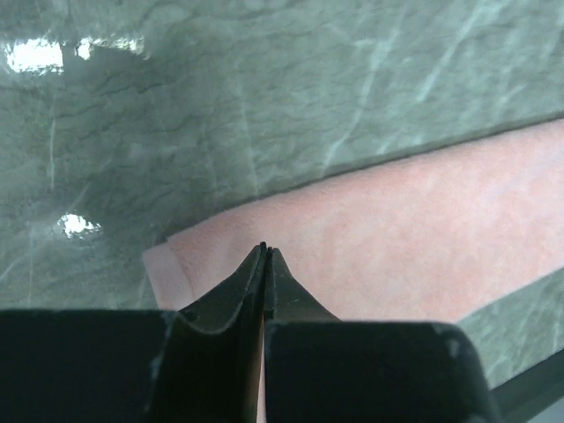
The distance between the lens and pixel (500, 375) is 16.9 in.
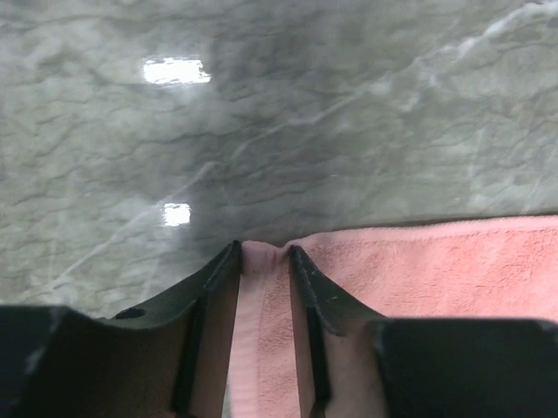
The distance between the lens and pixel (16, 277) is 5.8 in.
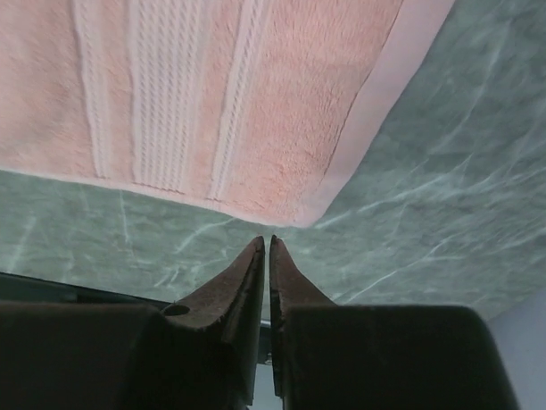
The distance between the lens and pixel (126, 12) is 5.4 in.
